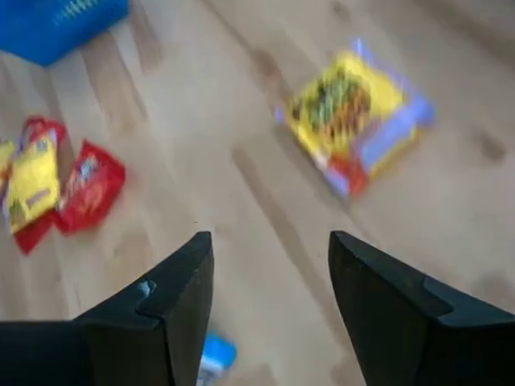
Q: How should the gripper move laterally to back off from the red packet located at x=94, y=183: to the right or to the left?
A: right
Q: If the goal is to move the gripper away from the yellow packet located at x=32, y=196, is the correct sideways direction left or right?
A: right
